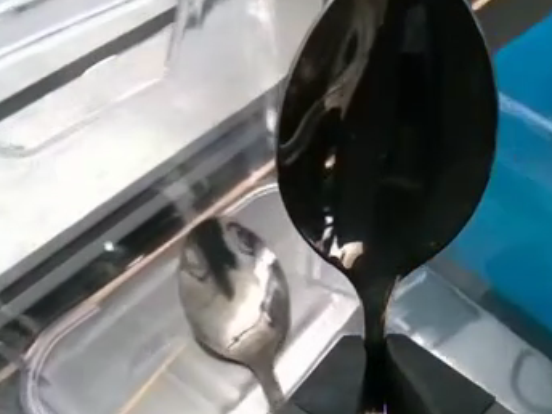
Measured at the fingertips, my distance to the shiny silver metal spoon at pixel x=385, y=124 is 0.047 m.
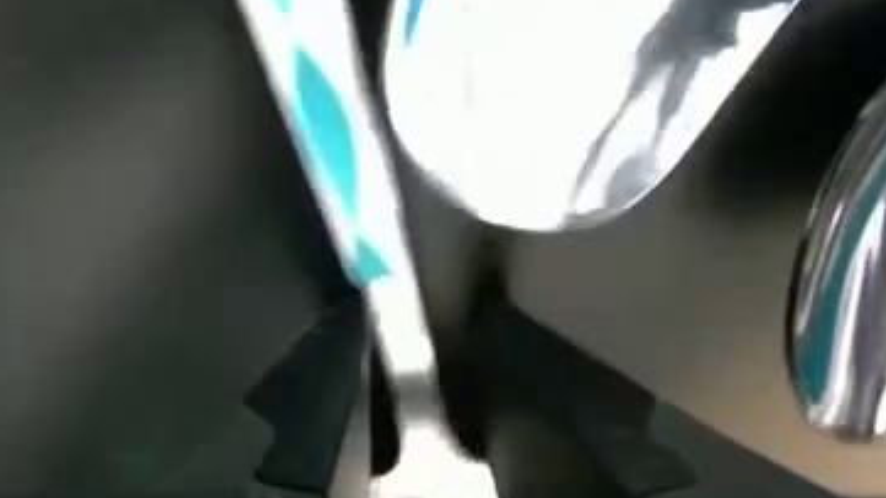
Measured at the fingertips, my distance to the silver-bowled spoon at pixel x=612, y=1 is 0.053 m.
